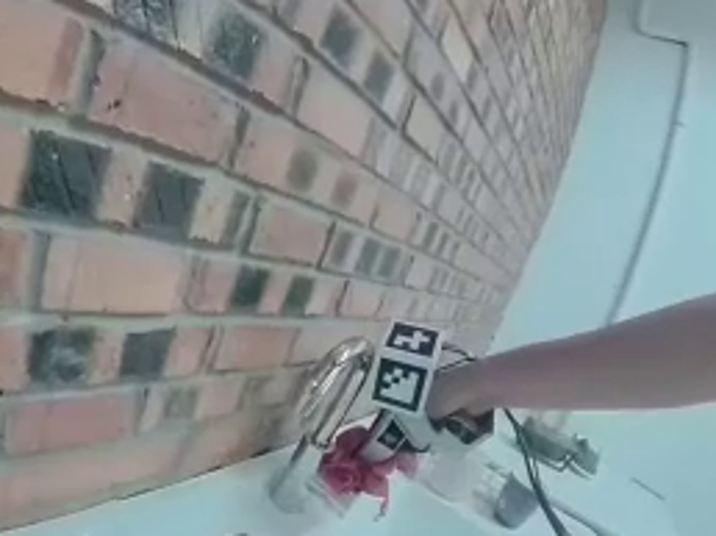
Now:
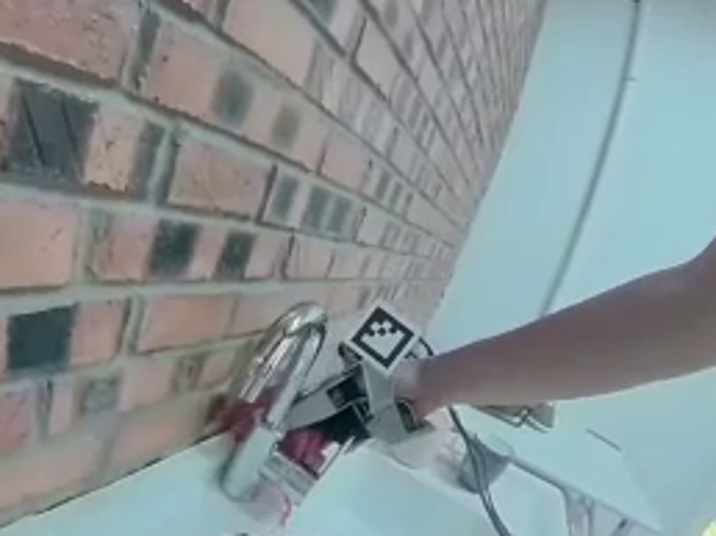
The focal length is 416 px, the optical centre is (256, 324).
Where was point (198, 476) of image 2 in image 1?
[253, 485]
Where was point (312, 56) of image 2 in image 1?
[367, 132]
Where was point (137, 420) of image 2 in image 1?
[207, 428]
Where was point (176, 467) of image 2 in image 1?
[235, 475]
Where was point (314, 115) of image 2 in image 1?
[369, 179]
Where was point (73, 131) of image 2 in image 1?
[185, 199]
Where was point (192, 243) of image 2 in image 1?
[264, 285]
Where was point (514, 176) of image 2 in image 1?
[565, 222]
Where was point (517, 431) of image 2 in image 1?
[559, 476]
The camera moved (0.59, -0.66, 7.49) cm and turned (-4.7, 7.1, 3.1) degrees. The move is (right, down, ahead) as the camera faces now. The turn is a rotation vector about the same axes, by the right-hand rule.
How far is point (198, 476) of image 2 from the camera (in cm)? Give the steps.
In image 1: (253, 485)
Lens distortion: small
Corrected for the turn = (253, 485) rotated by (4.7, -7.1, -3.1) degrees = (210, 449)
Disparity in y = 449 - 476 = -27 px
Pixels from centre = 449 - 324 = 125 px
Depth = (focal length * move down - pixels from centre * move ahead) / disparity = (416 * (-0.66) - 125 * 7.49) / (-27) = (-274.56 - 936.25) / (-27) = -1210.81 / (-27) = 44.8 cm
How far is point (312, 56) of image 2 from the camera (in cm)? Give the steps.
In image 1: (367, 132)
Lens distortion: too large to triangulate
Depth by eye: about 32.7 cm
